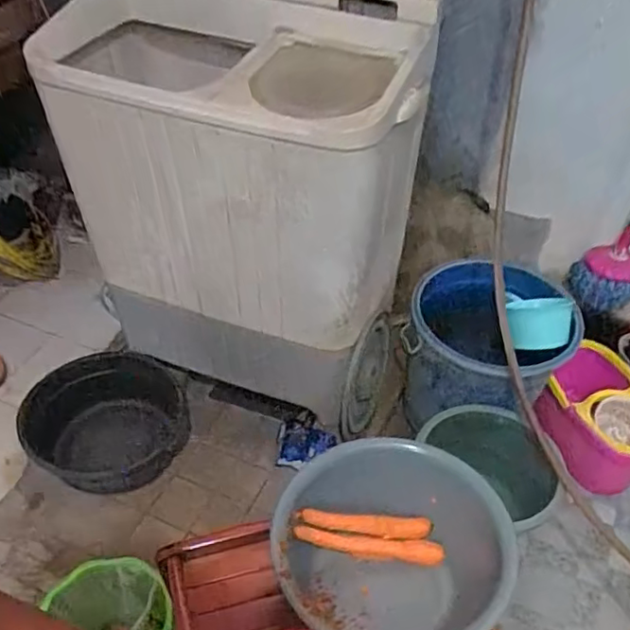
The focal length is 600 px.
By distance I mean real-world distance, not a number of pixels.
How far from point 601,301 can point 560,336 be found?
40.3 centimetres

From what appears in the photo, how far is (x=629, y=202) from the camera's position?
1.781m

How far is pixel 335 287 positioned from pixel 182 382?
0.653 meters

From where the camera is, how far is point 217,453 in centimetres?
165.8

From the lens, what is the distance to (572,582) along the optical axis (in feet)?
4.599

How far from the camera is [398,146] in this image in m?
1.265

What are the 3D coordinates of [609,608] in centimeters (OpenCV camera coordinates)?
(72.9, 72.3, 135.7)

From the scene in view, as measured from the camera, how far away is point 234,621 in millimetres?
776

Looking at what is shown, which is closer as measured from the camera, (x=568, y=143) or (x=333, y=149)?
(x=333, y=149)

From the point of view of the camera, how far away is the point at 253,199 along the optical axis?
126.9 centimetres

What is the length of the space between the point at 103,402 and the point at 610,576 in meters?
1.444

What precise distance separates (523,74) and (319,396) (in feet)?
3.536

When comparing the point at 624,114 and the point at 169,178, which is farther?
the point at 624,114

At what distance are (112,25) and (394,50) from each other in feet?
2.096

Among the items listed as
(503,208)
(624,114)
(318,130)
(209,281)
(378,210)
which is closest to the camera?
(318,130)

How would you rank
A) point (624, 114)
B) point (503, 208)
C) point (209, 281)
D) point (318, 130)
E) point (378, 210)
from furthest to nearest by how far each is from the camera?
point (503, 208), point (624, 114), point (209, 281), point (378, 210), point (318, 130)

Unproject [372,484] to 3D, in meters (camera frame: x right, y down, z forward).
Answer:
(0.078, 0.235, 0.793)

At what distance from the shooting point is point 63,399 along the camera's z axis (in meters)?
1.712

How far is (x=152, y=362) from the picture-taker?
1753 mm

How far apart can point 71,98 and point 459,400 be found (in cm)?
106.6

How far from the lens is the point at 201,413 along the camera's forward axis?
1725 mm

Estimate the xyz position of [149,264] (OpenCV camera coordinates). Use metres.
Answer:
(-0.391, -0.105, 1.482)

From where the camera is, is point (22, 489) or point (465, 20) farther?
point (465, 20)
